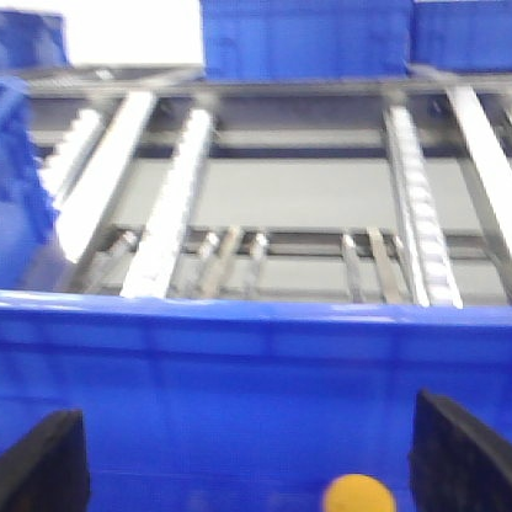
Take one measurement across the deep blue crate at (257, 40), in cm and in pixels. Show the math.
Physical span ≈ 42.7 cm
Opposite edges: (204, 40), (409, 40)
Span in pixels = 409 − 204 = 205 px
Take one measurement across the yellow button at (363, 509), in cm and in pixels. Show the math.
Physical span ≈ 3.9 cm
Opposite edges: (323, 509), (395, 509)
Span in pixels = 395 − 323 = 72 px
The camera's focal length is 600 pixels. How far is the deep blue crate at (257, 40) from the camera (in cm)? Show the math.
Depth = focal length × physical span ÷ span in pixels = 600 × 42.7 ÷ 205 = 125.0 cm
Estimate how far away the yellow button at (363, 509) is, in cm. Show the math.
Depth = focal length × physical span ÷ span in pixels = 600 × 3.9 ÷ 72 = 32.5 cm
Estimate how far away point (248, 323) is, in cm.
33.3
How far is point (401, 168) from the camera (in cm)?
80.8
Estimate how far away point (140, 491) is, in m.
0.43
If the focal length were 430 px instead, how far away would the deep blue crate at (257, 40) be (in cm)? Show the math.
Depth = focal length × physical span ÷ span in pixels = 430 × 42.7 ÷ 205 = 89.6 cm
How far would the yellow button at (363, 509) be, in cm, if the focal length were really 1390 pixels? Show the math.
Depth = focal length × physical span ÷ span in pixels = 1390 × 3.9 ÷ 72 = 75.3 cm
